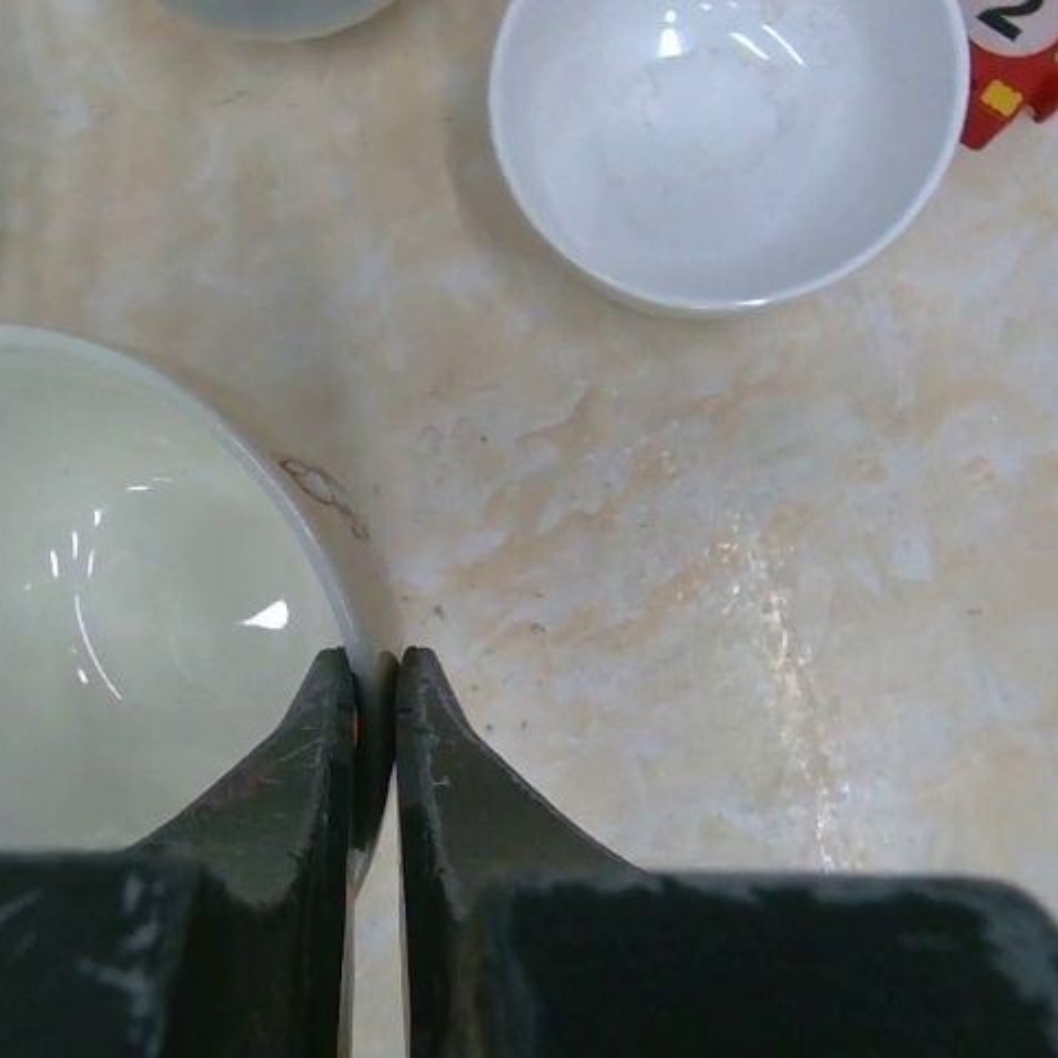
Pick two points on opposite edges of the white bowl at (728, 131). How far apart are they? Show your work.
Actual size ≈ 10.4 cm
Opposite edges: (499, 158), (948, 158)
Size in the image = 948 − 499 = 449 px
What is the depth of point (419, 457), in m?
0.288
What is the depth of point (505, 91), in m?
0.237
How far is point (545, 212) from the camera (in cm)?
24.3
